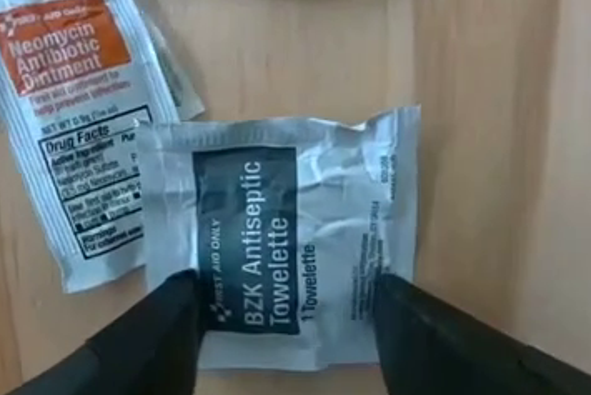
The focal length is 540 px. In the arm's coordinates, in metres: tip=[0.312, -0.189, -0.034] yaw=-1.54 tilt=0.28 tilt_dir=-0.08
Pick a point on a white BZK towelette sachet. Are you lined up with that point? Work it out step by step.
White BZK towelette sachet: pixel (277, 232)
Where the gripper would land: (287, 305)
Error right in the picture ≈ -0.003 m
Error up in the picture ≈ 0.015 m
Picture right, in the arm's axes = (cos(yaw), sin(yaw)) = (cos(-1.54), sin(-1.54)) = (0.031, -1.000)
Picture up, in the arm's axes = (-sin(yaw), cos(yaw)) = (1.000, 0.031)
Move = error right × picture right + error up × picture up = -0.003 × (0.031, -1.000) + 0.015 × (1.000, 0.031) = (0.015, 0.003) m
New position = tip + move = (0.312, -0.189) + (0.015, 0.003) = (0.327, -0.186) m
Length of the move = √(0.015² + 0.003²) = 0.015 m
Lined up (within 0.02 m)? 0.015 < 0.02, so yes
